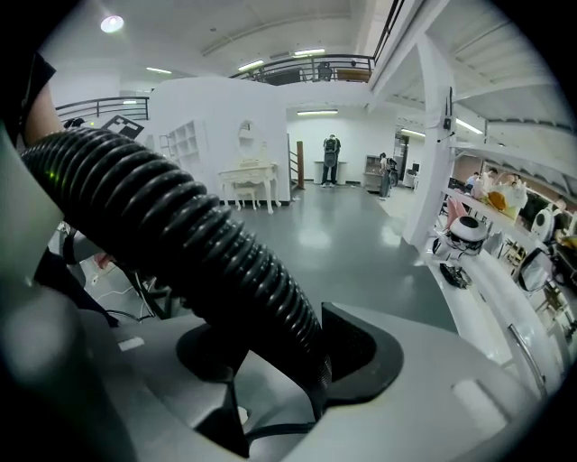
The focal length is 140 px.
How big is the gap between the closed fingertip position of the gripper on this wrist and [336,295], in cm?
92.2

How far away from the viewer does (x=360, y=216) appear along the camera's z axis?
197.9 cm

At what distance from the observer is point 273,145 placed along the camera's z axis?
2.030 meters

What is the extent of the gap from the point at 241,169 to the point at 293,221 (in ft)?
3.686

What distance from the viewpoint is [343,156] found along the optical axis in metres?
3.764

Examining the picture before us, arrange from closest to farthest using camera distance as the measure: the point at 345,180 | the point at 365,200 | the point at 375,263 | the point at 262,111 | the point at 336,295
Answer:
the point at 336,295 < the point at 375,263 < the point at 262,111 < the point at 365,200 < the point at 345,180

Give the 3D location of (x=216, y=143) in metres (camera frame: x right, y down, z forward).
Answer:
(-1.324, -1.696, 2.072)

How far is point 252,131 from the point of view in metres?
1.935

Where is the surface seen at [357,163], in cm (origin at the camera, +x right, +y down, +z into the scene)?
(220.3, -227.6, 381.2)

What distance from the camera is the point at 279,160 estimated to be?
213.6 cm

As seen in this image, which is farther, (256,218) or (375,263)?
(256,218)

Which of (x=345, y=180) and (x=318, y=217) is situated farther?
(x=345, y=180)

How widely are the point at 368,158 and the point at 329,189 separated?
6.112 ft

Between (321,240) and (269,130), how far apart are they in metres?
1.958

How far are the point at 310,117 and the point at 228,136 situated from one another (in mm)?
2824

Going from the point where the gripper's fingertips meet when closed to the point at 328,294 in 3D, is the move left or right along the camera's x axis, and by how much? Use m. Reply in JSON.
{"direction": "right", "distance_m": 0.286}

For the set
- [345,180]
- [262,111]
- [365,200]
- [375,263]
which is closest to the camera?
[375,263]

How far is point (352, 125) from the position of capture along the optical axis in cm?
324.5

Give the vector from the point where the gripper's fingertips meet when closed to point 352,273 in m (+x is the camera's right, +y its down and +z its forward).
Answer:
(0.532, 0.265, 0.925)

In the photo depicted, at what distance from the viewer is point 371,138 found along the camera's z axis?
3.322m

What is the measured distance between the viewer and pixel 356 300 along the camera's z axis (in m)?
0.833

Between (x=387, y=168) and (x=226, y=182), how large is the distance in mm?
4402

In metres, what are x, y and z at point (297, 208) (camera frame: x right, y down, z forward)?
(0.144, -0.440, 2.283)

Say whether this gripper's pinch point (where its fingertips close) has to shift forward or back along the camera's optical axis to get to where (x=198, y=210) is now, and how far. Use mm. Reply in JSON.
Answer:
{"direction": "back", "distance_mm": 46}

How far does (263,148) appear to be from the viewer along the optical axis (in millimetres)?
2061

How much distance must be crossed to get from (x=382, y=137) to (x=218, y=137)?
4.573 meters

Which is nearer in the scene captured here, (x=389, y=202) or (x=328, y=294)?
(x=328, y=294)
